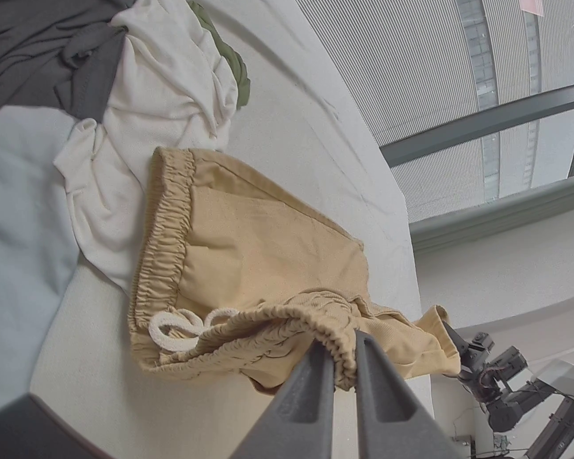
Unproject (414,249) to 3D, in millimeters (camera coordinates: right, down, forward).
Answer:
(1168, 203, 1892)

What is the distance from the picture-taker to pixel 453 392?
161.7 cm

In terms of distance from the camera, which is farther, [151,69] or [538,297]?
[538,297]

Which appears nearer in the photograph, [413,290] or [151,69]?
[151,69]

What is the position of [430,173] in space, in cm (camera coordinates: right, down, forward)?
(96.7, -38.3, 131.6)

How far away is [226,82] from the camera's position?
0.789ft

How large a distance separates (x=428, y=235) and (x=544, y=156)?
115.1cm

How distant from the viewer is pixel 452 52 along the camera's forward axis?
29.76 inches

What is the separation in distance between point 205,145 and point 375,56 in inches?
45.62

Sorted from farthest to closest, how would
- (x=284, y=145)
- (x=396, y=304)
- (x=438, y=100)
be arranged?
(x=438, y=100), (x=396, y=304), (x=284, y=145)

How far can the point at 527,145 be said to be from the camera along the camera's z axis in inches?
35.51

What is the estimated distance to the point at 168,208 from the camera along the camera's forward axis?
158mm

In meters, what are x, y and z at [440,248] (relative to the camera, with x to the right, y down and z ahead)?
(1.394, 0.199, 1.783)

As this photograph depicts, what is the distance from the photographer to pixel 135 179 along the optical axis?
16.4 centimetres

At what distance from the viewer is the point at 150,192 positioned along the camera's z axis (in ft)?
0.550

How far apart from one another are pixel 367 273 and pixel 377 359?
0.465m

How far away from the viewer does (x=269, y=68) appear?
392 mm

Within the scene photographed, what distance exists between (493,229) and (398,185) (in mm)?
1024

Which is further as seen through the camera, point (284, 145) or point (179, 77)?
point (284, 145)

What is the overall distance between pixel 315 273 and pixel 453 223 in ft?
5.807

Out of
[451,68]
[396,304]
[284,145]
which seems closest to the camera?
[284,145]

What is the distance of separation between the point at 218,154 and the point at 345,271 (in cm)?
31.4

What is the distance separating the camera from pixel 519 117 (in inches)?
30.51
